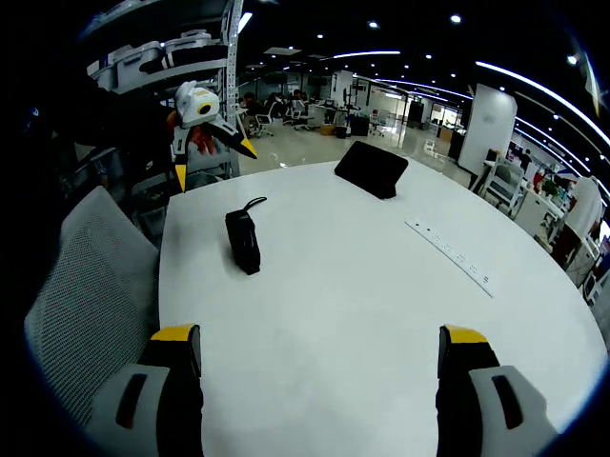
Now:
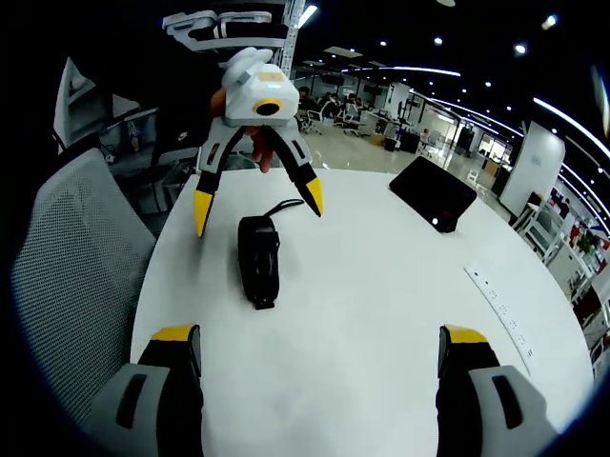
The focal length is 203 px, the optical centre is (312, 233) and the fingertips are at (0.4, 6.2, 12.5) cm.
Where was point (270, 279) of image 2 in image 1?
[253, 249]
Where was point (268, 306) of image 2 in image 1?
[255, 270]
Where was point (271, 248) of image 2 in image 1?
[250, 227]
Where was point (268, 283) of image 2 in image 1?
[252, 252]
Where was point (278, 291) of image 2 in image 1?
[260, 264]
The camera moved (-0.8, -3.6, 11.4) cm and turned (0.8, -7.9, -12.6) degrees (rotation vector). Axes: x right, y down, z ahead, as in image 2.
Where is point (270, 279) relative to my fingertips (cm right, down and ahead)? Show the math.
In image 1: (253, 249)
Lens distortion: small
Without the rotation = (253, 249) rotated by (-0.8, 7.9, 12.6) degrees = (280, 241)
Parallax in y = 241 − 279 = -38 px
Pixels from centre = 241 − 233 = 8 px
Depth = (focal length × move down − pixels from centre × move ahead) ÷ parallax = (203 × (-3.6) − 8 × 11.4) ÷ (-38) = (-730.8 − 91.2) ÷ (-38) = -822 ÷ (-38) = 21.6 cm
Right of the camera ≈ -4.7 cm
Down from the camera ≈ 5.0 cm
Offset = (right, down, depth) − fingertips = (-4.7, 5.0, 21.6) − (0.4, 6.2, 12.5) = (-5.1, -1.2, 9.1) cm
Between the fingers? no
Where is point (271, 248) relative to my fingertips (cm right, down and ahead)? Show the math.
In image 1: (250, 227)
Lens distortion: small
Without the rotation = (250, 227) rotated by (-0.8, 7.9, 12.6) degrees = (282, 220)
Parallax in y = 220 − 248 = -28 px
Pixels from centre = 220 − 233 = -13 px
Depth = (focal length × move down − pixels from centre × move ahead) ÷ parallax = (203 × (-3.6) − (-13) × 11.4) ÷ (-28) = (-730.8 − (-148.2)) ÷ (-28) = -582.6 ÷ (-28) = 20.8 cm
Right of the camera ≈ -4.4 cm
Down from the camera ≈ 1.6 cm
Offset = (right, down, depth) − fingertips = (-4.4, 1.6, 20.8) − (0.4, 6.2, 12.5) = (-4.8, -4.6, 8.3) cm
Between the fingers? no
